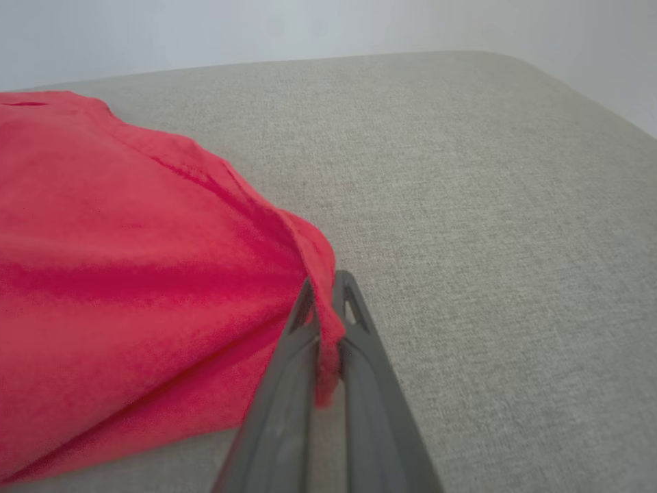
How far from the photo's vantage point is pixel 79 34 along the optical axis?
49.0 cm

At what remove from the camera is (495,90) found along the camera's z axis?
0.956ft

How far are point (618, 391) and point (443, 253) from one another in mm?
81

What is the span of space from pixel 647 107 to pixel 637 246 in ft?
2.458

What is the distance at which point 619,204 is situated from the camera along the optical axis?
0.178 meters

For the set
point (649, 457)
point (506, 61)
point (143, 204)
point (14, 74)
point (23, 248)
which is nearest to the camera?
point (649, 457)

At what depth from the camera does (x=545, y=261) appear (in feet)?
0.489

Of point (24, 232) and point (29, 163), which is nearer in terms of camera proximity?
point (24, 232)

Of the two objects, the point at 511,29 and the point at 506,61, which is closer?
the point at 506,61

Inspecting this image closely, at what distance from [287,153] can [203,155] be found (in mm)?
50

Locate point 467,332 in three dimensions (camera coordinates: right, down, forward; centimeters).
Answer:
(5.4, 3.3, 12.6)

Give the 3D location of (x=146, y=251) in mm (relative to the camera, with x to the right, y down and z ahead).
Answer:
(-74, 2, 140)

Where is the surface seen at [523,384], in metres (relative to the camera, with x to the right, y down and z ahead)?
(0.069, 0.048, 0.111)

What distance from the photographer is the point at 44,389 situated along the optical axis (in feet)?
0.339

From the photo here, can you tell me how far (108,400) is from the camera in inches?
4.05

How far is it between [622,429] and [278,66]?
1.194 feet

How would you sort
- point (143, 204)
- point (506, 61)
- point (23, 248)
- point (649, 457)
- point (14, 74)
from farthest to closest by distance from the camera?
point (14, 74) → point (506, 61) → point (143, 204) → point (23, 248) → point (649, 457)

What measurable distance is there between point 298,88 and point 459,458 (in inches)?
11.02

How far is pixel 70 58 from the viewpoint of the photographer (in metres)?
0.504

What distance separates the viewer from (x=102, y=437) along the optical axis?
10.0 centimetres

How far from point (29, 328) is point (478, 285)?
173mm

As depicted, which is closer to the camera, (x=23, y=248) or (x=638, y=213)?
(x=23, y=248)

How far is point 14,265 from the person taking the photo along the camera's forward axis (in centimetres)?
13.2
